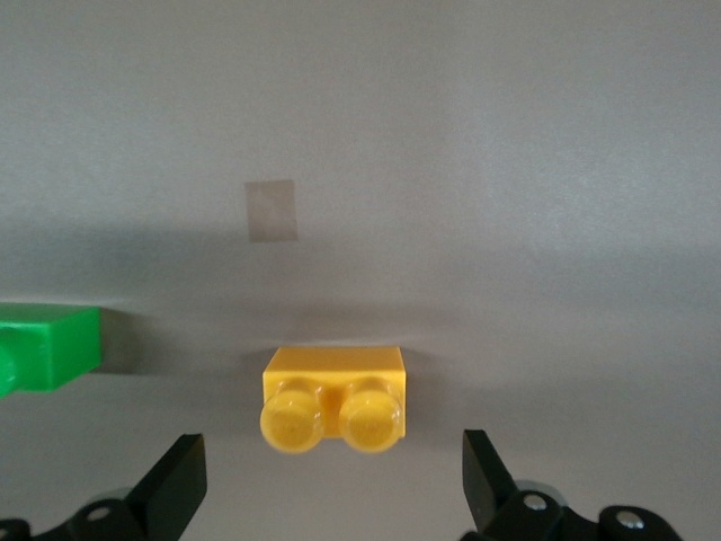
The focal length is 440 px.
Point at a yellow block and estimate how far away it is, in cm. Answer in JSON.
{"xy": [344, 393], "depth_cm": 18.9}
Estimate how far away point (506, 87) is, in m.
0.207
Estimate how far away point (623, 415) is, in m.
0.229
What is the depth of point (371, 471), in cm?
23.1
